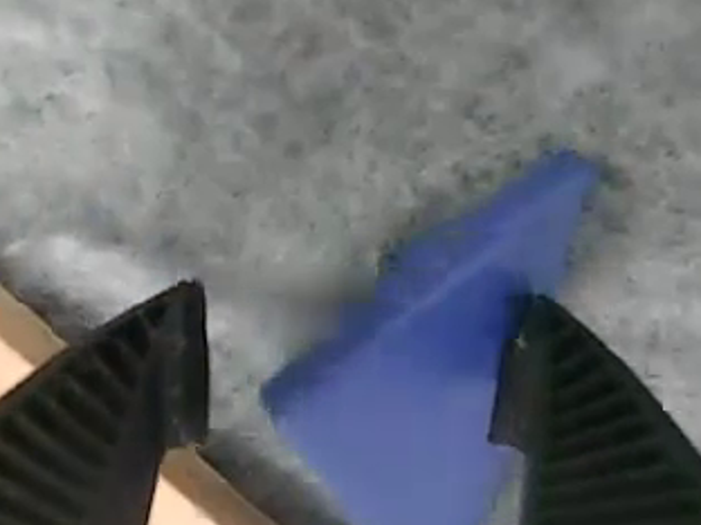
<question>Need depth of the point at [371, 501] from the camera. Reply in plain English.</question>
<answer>The point at [371, 501] has a depth from the camera of 0.130 meters.</answer>
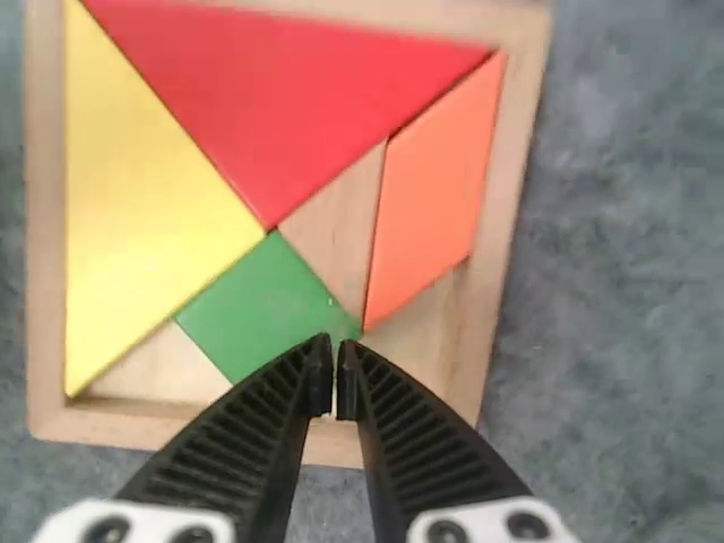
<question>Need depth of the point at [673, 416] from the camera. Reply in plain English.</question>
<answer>The point at [673, 416] has a depth from the camera of 0.153 meters.</answer>
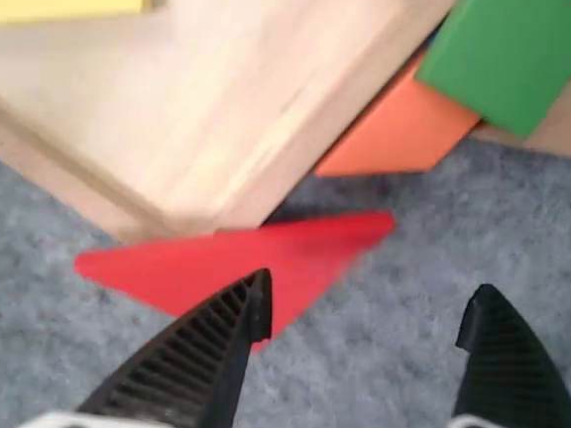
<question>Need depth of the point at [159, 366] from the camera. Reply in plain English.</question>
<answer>The point at [159, 366] has a depth from the camera of 0.089 meters.</answer>
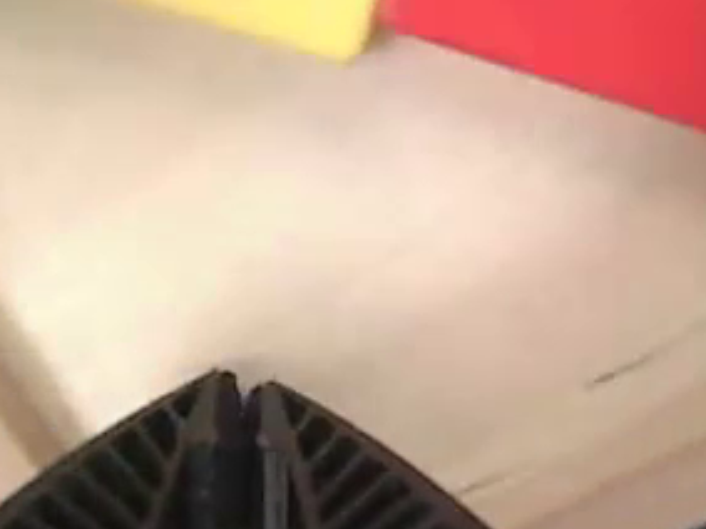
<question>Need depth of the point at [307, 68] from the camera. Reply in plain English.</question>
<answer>The point at [307, 68] has a depth from the camera of 0.118 meters.</answer>
